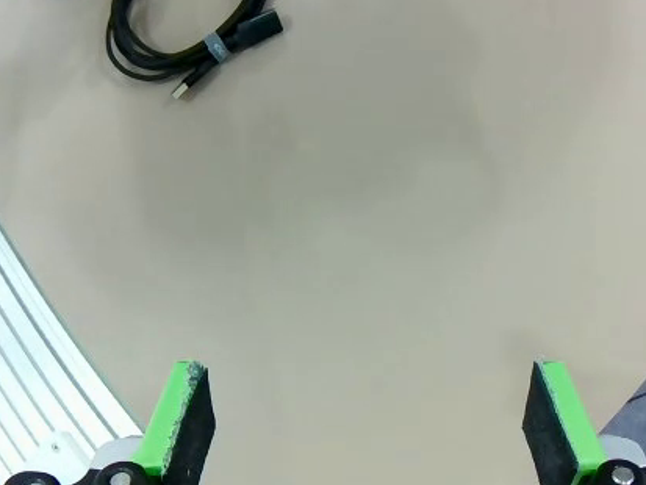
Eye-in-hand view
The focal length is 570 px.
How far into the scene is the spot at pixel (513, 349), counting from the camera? 336 mm, roughly.
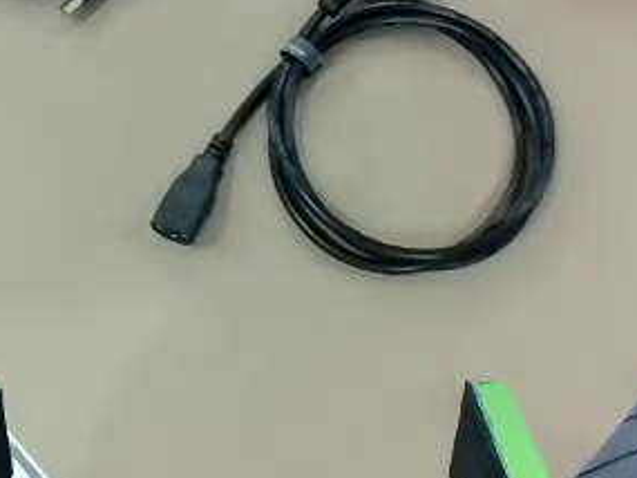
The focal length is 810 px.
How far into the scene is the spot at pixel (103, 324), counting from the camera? 398 mm, roughly.
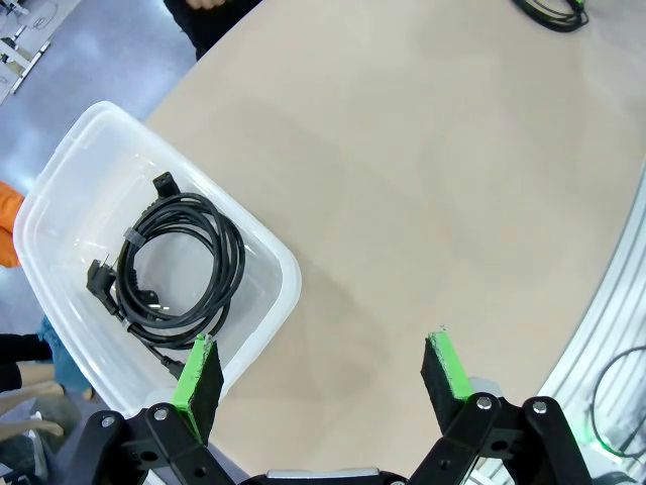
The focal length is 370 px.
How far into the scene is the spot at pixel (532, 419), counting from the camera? 82 mm, roughly.
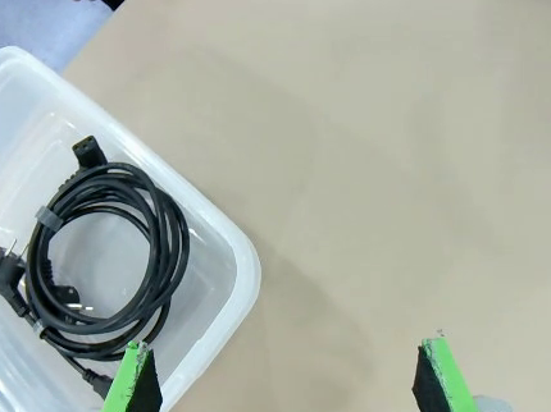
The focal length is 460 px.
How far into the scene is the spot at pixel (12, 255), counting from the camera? 379 mm, roughly.
